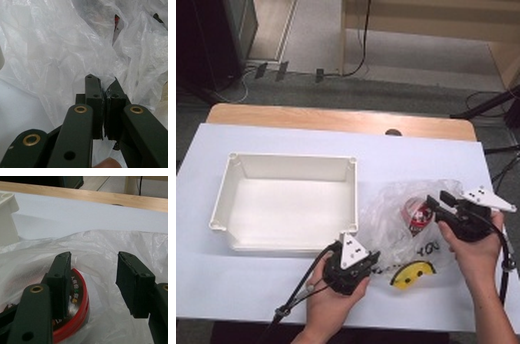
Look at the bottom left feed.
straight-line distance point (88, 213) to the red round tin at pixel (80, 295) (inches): 10
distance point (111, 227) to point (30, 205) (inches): 9
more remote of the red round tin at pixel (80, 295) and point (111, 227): point (111, 227)
